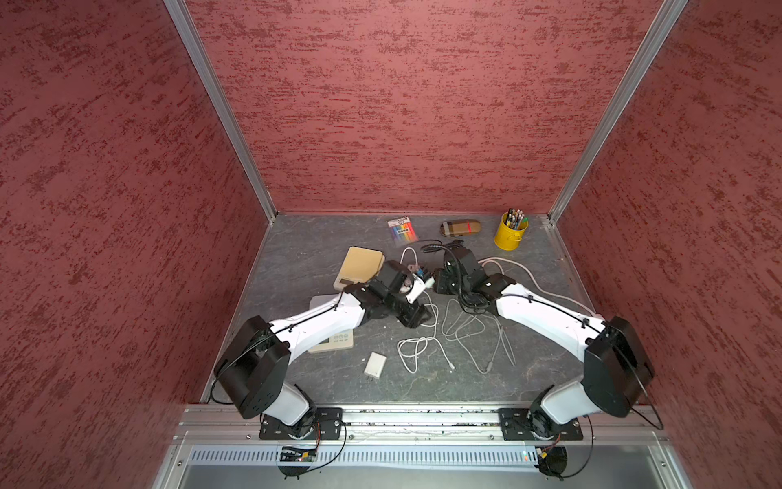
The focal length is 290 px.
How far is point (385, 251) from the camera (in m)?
1.111
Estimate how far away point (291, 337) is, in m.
0.470
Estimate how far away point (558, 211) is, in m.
1.236
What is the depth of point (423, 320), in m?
0.784
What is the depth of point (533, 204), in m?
1.232
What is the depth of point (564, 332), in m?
0.489
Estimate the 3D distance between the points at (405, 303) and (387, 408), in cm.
29.9
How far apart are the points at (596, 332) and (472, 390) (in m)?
0.455
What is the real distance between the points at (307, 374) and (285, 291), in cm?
29.5
